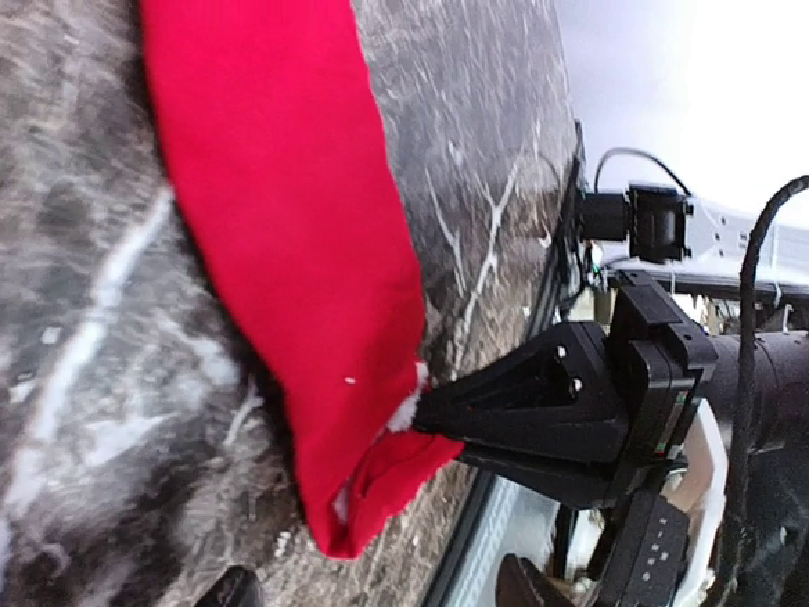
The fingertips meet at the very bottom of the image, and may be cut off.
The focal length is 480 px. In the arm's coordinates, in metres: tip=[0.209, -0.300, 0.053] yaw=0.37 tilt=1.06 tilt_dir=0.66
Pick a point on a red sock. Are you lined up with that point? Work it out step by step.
Red sock: at (268, 118)
Where the gripper would land if it went straight down: (235, 526)
Offset right in the image ≈ 0.013 m
Offset up in the image ≈ 0.100 m
Image right, in the arm's axes = (cos(yaw), sin(yaw)) = (cos(0.37), sin(0.37)) = (0.932, 0.362)
Image up, in the arm's axes = (-sin(yaw), cos(yaw)) = (-0.362, 0.932)
Move = offset right × image right + offset up × image up = 0.013 × (0.932, 0.362) + 0.100 × (-0.362, 0.932) = (-0.024, 0.098) m
Target = tip + move = (0.209, -0.300) + (-0.024, 0.098) = (0.185, -0.202) m
Length of the move = √((-0.024)² + 0.098²) = 0.101 m
Lined up (within 0.02 m)? 0.101 ≥ 0.02, so no
